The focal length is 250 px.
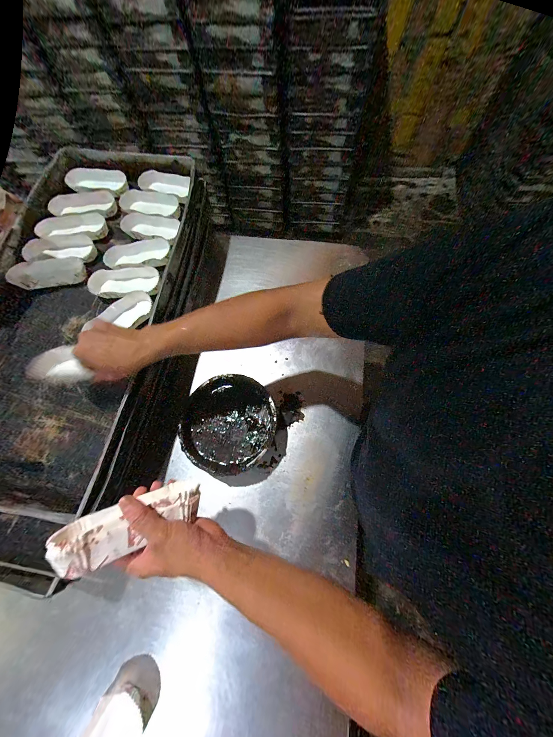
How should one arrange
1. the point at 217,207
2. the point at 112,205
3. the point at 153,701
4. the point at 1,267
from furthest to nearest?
1. the point at 217,207
2. the point at 112,205
3. the point at 1,267
4. the point at 153,701

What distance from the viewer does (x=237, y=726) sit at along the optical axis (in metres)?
0.40

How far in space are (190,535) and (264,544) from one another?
0.25 m

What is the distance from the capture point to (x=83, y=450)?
0.47 m

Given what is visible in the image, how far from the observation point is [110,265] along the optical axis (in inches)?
22.45

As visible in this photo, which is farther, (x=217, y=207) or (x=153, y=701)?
(x=217, y=207)

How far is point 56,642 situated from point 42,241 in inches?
32.94

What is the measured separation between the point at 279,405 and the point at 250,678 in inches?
18.72

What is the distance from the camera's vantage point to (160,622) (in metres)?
0.45

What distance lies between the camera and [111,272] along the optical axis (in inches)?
21.64

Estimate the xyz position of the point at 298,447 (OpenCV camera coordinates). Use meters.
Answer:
(0.049, 0.173, 0.542)

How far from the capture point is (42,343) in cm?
54.1

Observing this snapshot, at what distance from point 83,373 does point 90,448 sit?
16.9 centimetres

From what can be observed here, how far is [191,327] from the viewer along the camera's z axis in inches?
14.20

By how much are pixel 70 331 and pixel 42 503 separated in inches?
13.03

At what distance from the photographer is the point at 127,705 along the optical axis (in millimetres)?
389

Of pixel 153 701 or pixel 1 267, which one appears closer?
pixel 153 701

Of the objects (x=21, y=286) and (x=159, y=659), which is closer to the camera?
(x=159, y=659)

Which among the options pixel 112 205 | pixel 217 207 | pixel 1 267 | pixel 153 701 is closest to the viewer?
pixel 153 701

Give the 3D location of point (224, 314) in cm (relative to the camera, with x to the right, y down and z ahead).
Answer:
(-7.8, -8.1, 36.9)

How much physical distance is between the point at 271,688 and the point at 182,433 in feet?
1.51

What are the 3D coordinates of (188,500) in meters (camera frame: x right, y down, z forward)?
(-0.113, 0.168, 0.314)

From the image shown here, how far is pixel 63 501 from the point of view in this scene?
428mm
